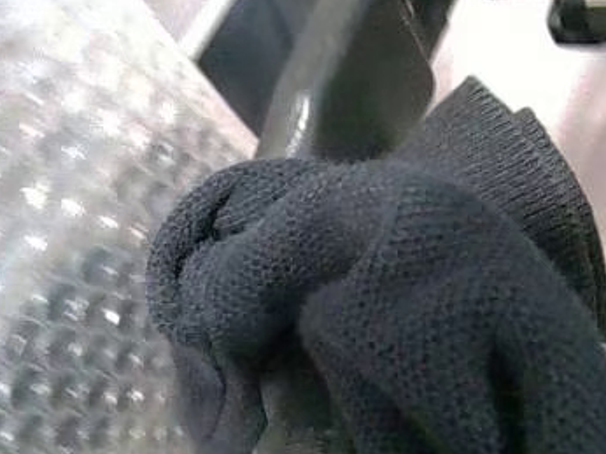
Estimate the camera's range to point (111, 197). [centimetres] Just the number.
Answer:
15.3
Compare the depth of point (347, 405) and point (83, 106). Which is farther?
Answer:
point (83, 106)
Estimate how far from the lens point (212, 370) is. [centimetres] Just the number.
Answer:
8.8
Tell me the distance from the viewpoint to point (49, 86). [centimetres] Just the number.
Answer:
13.6
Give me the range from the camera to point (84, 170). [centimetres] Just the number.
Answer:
14.6
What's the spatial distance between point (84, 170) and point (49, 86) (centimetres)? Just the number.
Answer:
1.8
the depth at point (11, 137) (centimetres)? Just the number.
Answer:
13.0
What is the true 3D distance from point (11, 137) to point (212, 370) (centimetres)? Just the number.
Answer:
6.6
